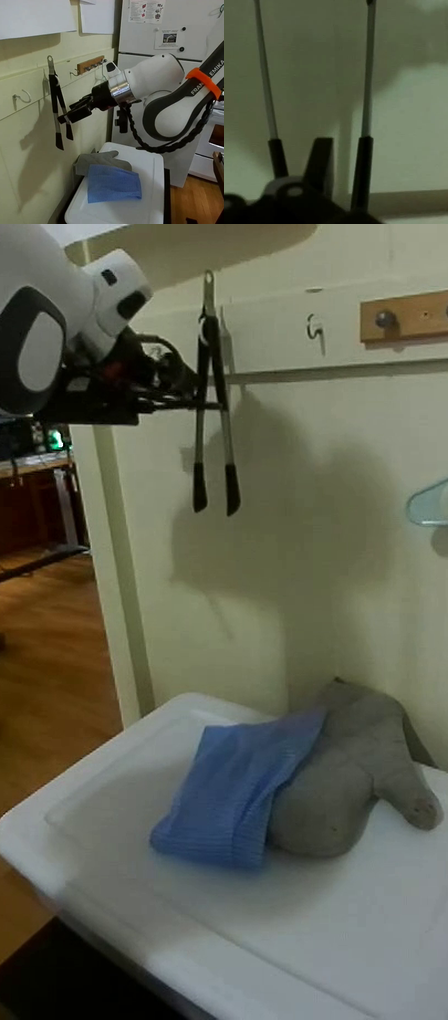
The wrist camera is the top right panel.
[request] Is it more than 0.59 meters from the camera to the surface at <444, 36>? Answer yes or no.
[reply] no
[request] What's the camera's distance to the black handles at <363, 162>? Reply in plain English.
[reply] About 0.247 meters from the camera.
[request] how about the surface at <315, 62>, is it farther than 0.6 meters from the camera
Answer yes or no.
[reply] no
